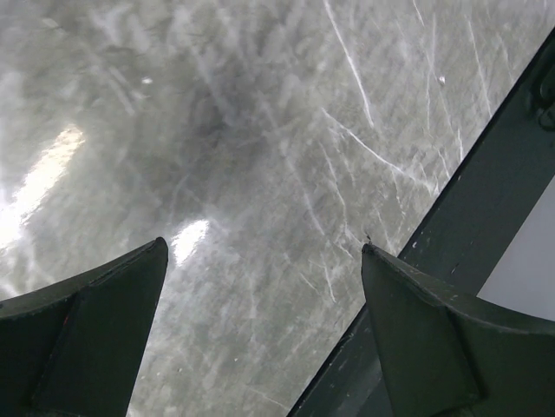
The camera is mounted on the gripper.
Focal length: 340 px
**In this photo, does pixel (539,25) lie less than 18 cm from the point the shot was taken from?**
no

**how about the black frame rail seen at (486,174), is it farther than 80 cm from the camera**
no

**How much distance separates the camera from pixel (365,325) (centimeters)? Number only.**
32.0

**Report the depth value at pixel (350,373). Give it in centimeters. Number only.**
32.4

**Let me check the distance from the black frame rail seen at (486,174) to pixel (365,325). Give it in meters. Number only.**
0.193

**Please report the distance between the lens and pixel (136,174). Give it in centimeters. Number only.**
22.0

